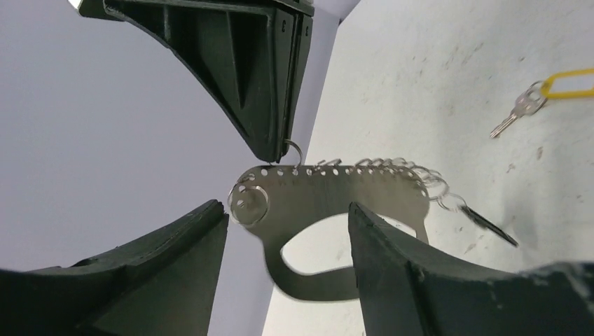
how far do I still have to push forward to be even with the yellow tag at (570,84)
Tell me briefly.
Estimated 12.5 cm.

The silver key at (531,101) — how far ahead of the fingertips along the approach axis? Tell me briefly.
13.5 cm or so.

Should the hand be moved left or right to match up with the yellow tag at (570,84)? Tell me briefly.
Should be right.

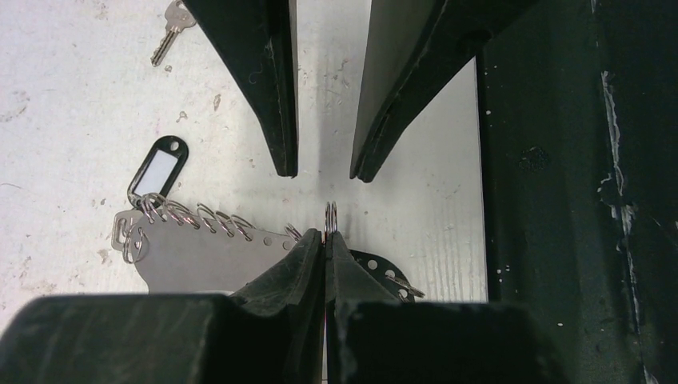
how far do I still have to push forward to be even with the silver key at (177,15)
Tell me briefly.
Estimated 16.1 cm.

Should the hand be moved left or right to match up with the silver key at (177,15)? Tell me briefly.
Should be left.

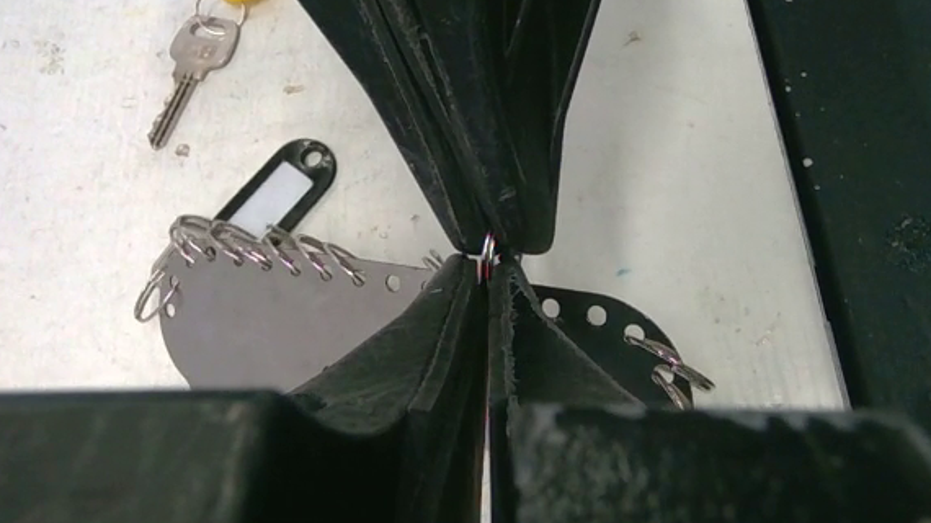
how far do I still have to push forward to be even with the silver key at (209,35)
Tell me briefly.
Estimated 12.4 cm.

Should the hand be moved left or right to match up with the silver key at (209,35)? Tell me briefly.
Should be left.

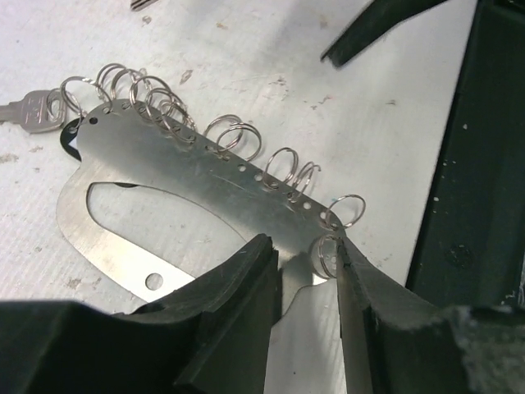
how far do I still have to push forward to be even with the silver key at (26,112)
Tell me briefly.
Estimated 6.5 cm.

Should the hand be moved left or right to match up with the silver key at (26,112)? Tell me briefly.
Should be left.

